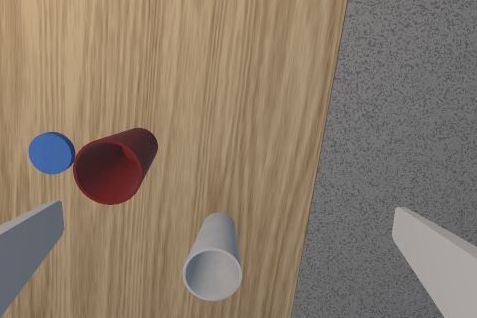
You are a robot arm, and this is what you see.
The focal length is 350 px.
gripper has to go right for the cup at column 214, row 266? Answer: no
how much left or right till im lined up with the cup at column 115, row 165
A rough figure will do. Answer: left: 146 millimeters
do i go right to grab the point at column 221, row 52? Answer: no
Looking through the wrist camera, do I go up or down to face the cup at column 214, row 266 head-on? Answer: down
is the point at column 99, row 242 left of the jaws Answer: yes
Question for the scene: gripper goes 200 millimeters ahead in its facing direction — is the cap still beyond it? Answer: yes
Which way is the cap from the gripper, left or right? Answer: left
